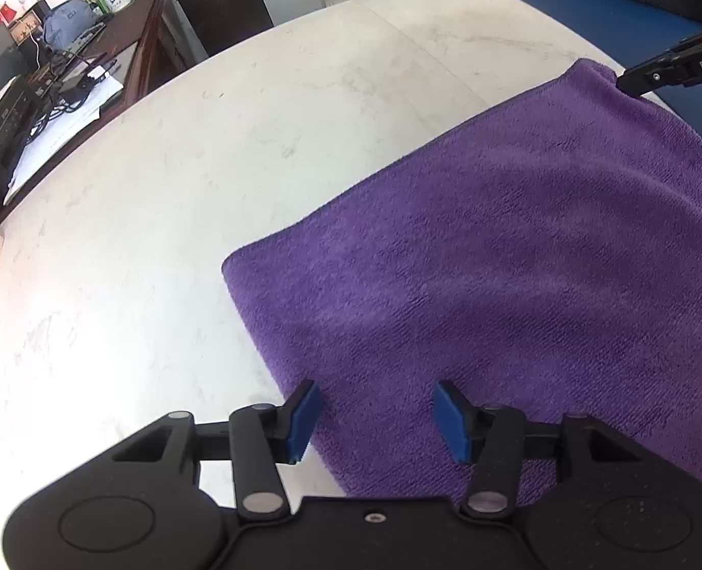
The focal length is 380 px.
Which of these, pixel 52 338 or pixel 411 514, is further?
pixel 52 338

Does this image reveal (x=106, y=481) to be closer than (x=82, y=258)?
Yes

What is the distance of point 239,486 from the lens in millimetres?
64

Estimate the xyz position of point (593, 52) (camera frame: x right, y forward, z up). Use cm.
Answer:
(21.5, 24.8, 21.6)

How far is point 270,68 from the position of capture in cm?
27.2

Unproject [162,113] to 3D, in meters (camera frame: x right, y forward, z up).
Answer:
(-0.160, 0.272, 0.144)

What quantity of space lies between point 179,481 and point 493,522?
5.8cm

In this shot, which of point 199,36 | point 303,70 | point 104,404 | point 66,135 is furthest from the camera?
point 199,36

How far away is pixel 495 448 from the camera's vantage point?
7.6cm

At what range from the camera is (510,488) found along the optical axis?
0.197 ft

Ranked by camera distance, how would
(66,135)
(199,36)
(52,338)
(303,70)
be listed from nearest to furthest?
(52,338) → (303,70) → (66,135) → (199,36)

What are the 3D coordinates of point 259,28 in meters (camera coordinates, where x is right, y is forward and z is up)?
(-0.393, 1.288, 1.056)

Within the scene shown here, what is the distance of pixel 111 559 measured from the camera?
39 mm

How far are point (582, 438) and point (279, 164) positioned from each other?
0.205 meters

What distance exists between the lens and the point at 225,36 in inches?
48.96

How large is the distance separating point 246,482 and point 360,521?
2.4cm

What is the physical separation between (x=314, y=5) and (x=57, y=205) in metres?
1.706

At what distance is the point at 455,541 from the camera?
4.9 cm

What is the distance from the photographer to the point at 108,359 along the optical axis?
17.0cm

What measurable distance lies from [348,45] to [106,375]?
0.300 meters

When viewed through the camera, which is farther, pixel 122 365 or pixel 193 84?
pixel 193 84

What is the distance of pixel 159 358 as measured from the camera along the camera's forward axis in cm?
16.4

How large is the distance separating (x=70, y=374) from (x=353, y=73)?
278mm
